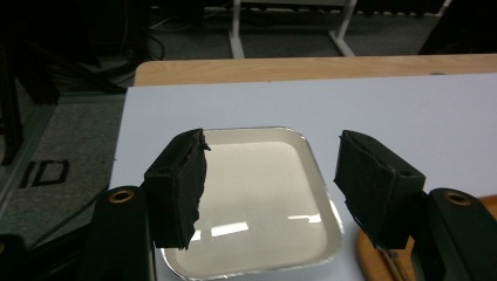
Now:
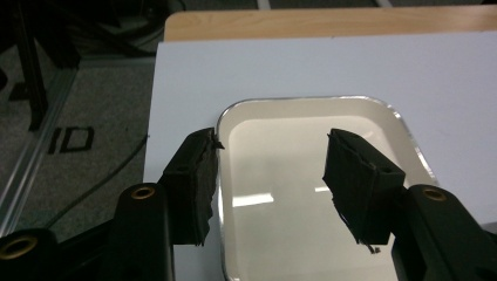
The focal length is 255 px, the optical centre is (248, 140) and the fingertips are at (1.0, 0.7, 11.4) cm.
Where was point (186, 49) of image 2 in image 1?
[151, 92]
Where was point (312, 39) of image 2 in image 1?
[253, 83]
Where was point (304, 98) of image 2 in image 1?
[239, 129]
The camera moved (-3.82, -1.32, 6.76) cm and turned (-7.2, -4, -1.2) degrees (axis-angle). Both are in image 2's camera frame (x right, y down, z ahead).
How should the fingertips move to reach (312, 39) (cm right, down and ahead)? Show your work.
Same point in image 1: (253, 83)
Lens distortion: small
Corrected for the turn = (253, 83) rotated by (7.2, 4, 1.2) degrees = (273, 48)
Parallax in x = 273 - 312 = -39 px
Pixels from centre = 273 - 248 = 25 px
Depth = (focal length * move right - pixels from centre * move ahead) / parallax = (255 * (-3.82) - 25 * 6.76) / (-39) = (-974.1 - 169) / (-39) = -1143.1 / (-39) = 29.3 cm
Right of the camera = (x - centre x) * depth / focal length = (312 - 248) * 29.3 / 255 = 7.4 cm
Down from the camera = (y - centre y) * depth / focal length = (39 - 140) * 29.3 / 255 = -11.6 cm
Offset = (right, down, depth) - fingertips = (7.4, -11.6, 29.3) - (1.0, 0.7, 11.4) = (6.4, -12.3, 17.9) cm
Between the fingers? no
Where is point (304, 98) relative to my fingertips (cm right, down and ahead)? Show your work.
Same point in image 1: (239, 129)
Lens distortion: small
Corrected for the turn = (239, 129) rotated by (7.2, 4, 1.2) degrees = (257, 97)
Parallax in x = 257 - 304 = -47 px
Pixels from centre = 257 - 248 = 9 px
Depth = (focal length * move right - pixels from centre * move ahead) / parallax = (255 * (-3.82) - 9 * 6.76) / (-47) = (-974.1 - 60.84) / (-47) = -1034.94 / (-47) = 22.0 cm
Right of the camera = (x - centre x) * depth / focal length = (304 - 248) * 22.0 / 255 = 4.8 cm
Down from the camera = (y - centre y) * depth / focal length = (98 - 140) * 22.0 / 255 = -3.6 cm
Offset = (right, down, depth) - fingertips = (4.8, -3.6, 22.0) - (1.0, 0.7, 11.4) = (3.8, -4.3, 10.6) cm
Between the fingers? no
